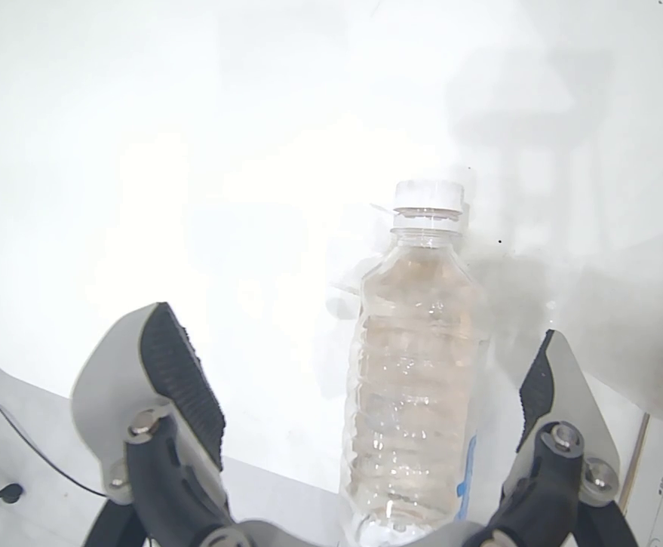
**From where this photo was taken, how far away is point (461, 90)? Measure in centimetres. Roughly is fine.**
I'd estimate 18 centimetres.

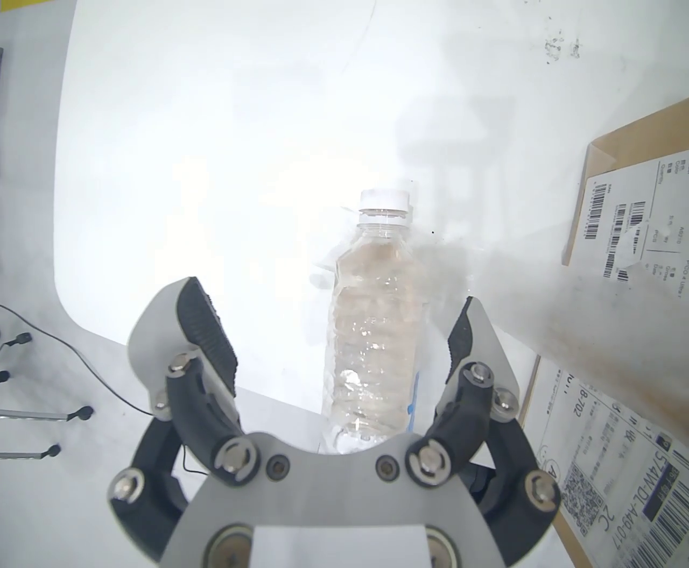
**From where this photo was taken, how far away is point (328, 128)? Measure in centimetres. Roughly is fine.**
I'd estimate 18 centimetres.

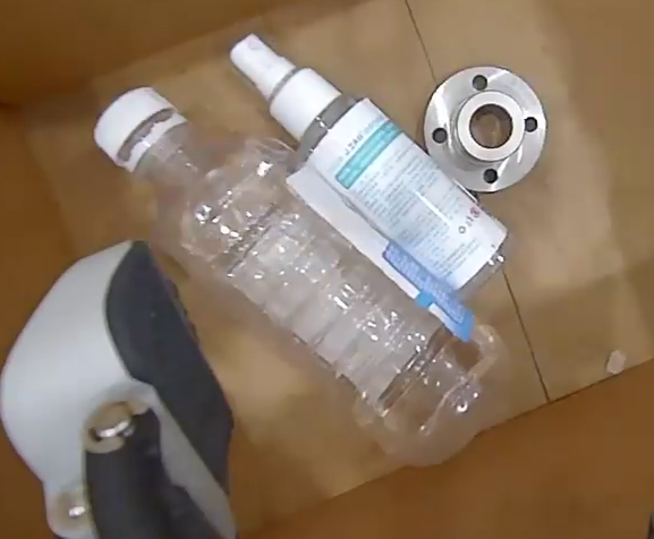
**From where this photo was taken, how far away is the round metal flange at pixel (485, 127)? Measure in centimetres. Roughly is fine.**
I'd estimate 24 centimetres.

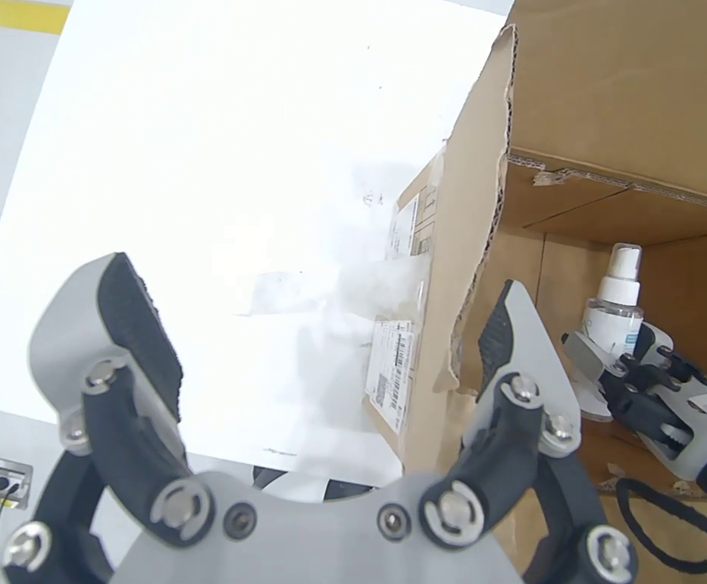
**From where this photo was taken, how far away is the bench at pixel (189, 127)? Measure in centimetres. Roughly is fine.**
I'd estimate 39 centimetres.

